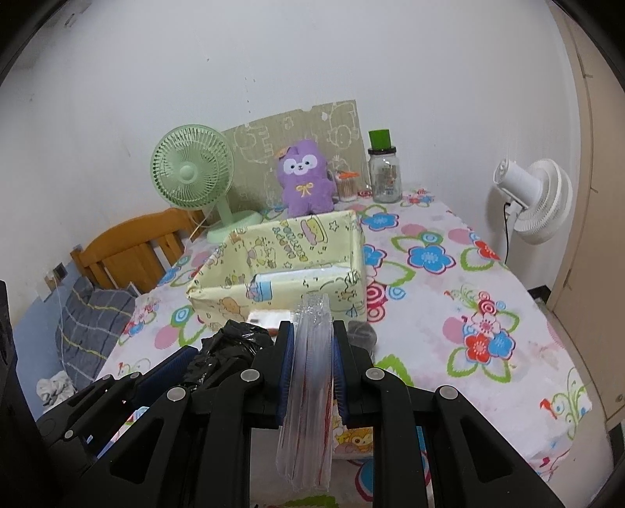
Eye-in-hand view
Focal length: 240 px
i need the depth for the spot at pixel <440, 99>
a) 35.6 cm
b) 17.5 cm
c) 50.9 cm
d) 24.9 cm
c)
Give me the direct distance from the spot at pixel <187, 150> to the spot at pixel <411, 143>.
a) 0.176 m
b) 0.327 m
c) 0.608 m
c)
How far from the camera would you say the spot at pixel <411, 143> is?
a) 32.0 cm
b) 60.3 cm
b)
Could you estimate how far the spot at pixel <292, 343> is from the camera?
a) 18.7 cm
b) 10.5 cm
b)
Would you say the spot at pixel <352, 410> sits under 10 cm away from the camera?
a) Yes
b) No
a)
